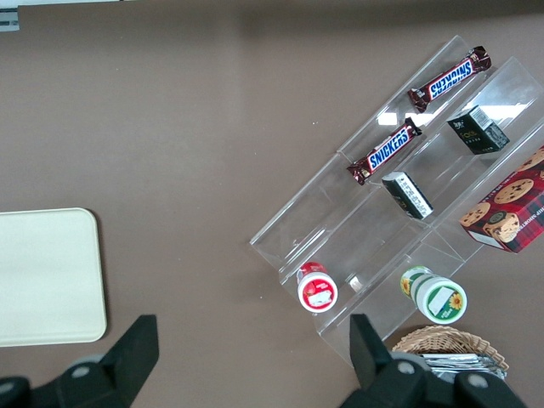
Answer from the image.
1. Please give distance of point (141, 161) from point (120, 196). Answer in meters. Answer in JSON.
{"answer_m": 0.075}
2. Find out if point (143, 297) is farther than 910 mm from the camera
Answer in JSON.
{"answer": false}
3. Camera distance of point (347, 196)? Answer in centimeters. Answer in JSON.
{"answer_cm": 61.8}
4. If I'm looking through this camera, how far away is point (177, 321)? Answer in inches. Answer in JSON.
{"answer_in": 25.0}
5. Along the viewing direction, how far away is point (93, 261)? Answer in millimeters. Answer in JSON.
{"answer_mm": 621}
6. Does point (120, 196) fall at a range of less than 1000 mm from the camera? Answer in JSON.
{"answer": true}
